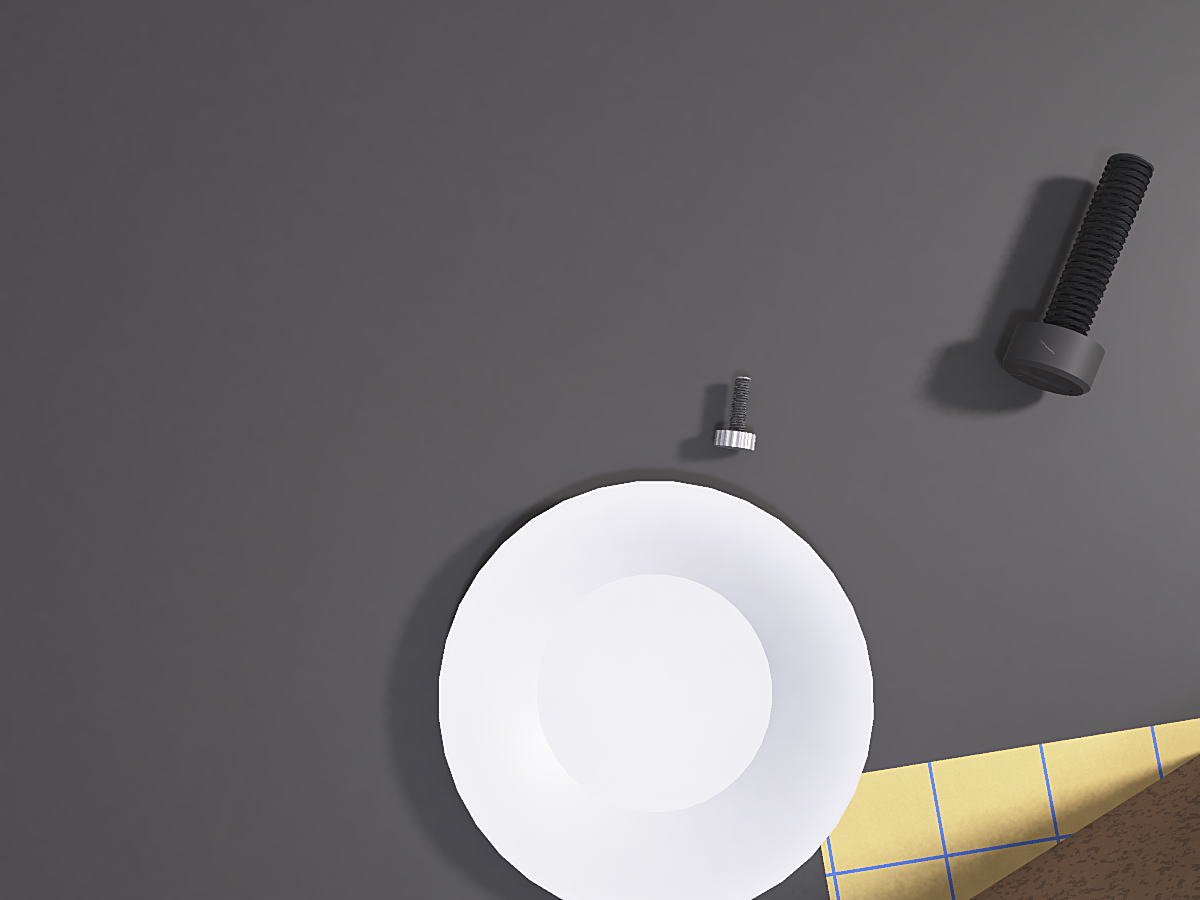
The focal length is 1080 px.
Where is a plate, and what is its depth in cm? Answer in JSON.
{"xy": [656, 697], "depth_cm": 38.2}
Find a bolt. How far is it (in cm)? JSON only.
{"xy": [1080, 288], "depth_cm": 37.3}
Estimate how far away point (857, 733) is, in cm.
36.9
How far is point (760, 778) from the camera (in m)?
0.378
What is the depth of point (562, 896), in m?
0.367
